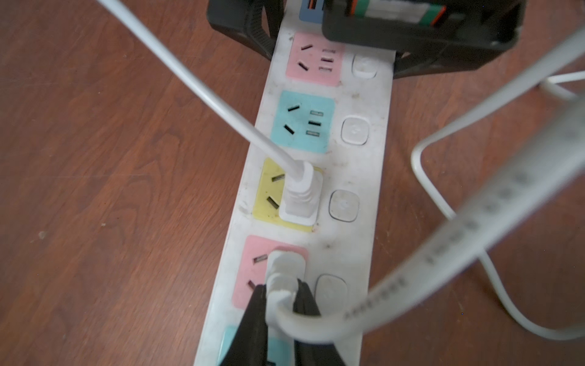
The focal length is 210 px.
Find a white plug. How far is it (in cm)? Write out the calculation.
Pixel: (279, 288)
Endpoints: (266, 287), (297, 291)
Span in pixels = √((297 − 266)² + (291 − 287)²) = 31 px
Real span ≈ 1.2 cm
Depth = focal length × real span ÷ span in pixels = 210 × 1.2 ÷ 31 = 8.1 cm
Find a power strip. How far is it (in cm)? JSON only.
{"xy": [344, 107], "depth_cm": 12.0}
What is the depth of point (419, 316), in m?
0.12
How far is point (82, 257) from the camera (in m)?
0.14
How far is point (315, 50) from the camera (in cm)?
12.8
